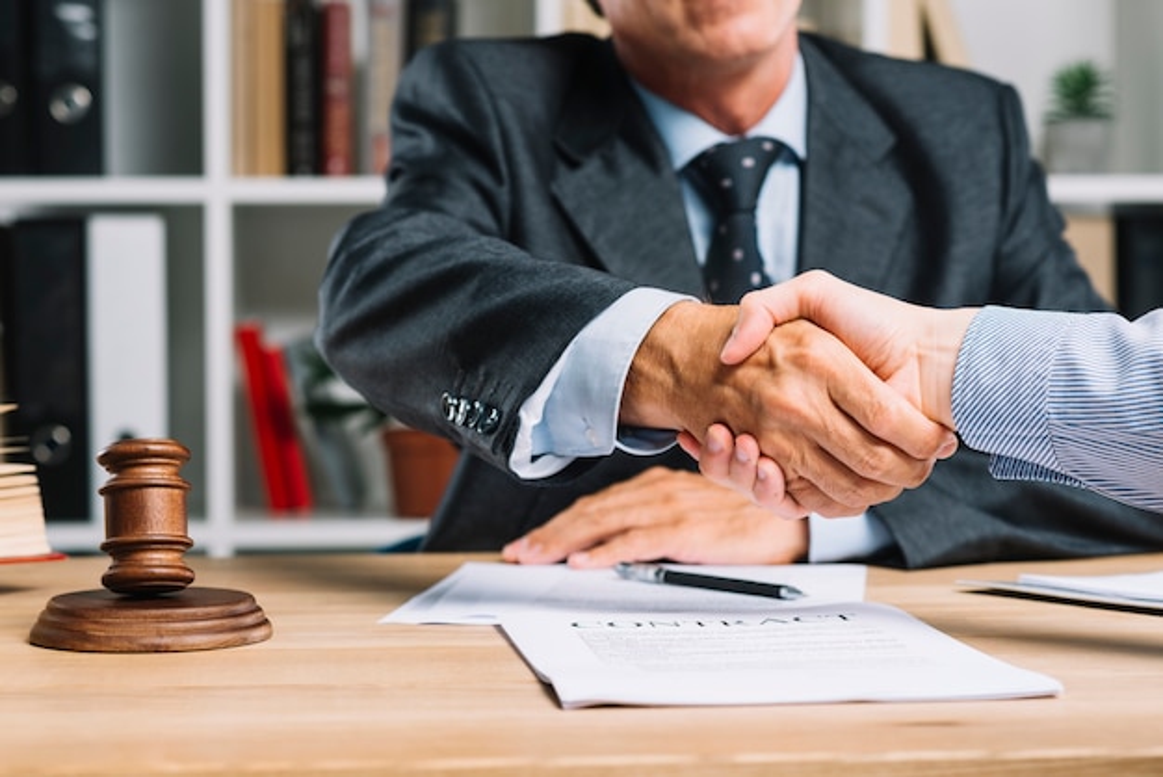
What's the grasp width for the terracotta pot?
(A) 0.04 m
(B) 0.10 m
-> (B)
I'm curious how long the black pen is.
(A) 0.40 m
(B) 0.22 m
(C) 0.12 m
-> (C)
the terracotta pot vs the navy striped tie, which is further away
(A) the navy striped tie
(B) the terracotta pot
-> (B)
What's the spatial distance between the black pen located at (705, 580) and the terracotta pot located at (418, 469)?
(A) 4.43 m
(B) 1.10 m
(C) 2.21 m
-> (B)
